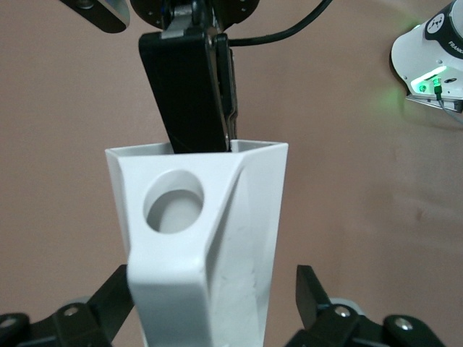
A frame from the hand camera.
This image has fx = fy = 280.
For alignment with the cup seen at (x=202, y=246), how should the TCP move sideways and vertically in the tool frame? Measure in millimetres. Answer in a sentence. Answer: Centering the claw on the cup seen at (x=202, y=246) means moving it 0 mm left and 43 mm up.
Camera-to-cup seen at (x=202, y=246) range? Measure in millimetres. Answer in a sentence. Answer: The cup seen at (x=202, y=246) is at a depth of 98 mm.
